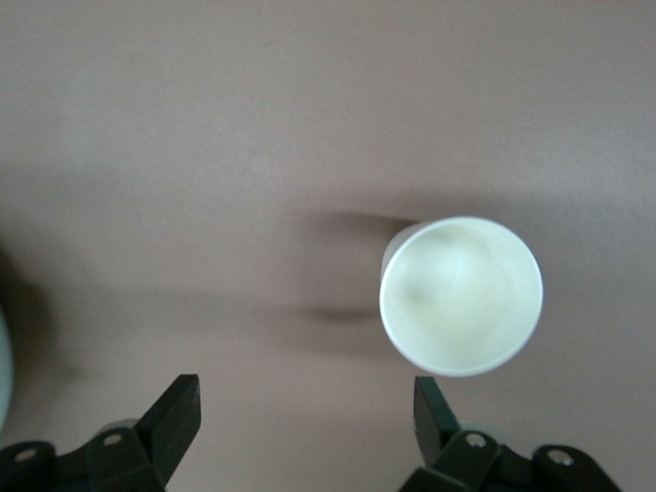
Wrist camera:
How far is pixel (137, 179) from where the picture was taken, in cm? 26.4
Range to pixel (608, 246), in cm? 26.9
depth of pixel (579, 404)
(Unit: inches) 11.3
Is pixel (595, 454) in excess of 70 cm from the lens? no
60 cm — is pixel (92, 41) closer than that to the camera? yes
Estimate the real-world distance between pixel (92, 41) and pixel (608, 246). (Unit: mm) 365
